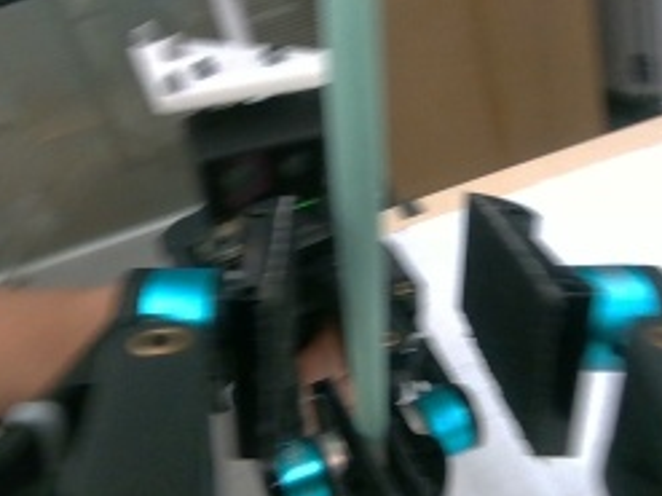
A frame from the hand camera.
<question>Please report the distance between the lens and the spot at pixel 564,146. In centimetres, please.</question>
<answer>198.7 centimetres</answer>
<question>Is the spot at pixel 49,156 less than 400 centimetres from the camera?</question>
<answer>yes</answer>
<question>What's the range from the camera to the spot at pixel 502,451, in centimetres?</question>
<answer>29.0 centimetres</answer>
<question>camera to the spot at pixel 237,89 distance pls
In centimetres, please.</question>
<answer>18.1 centimetres</answer>
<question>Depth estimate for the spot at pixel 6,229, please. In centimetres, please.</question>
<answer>257.2 centimetres</answer>
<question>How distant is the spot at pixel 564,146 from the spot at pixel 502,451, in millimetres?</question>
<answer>1895 millimetres</answer>
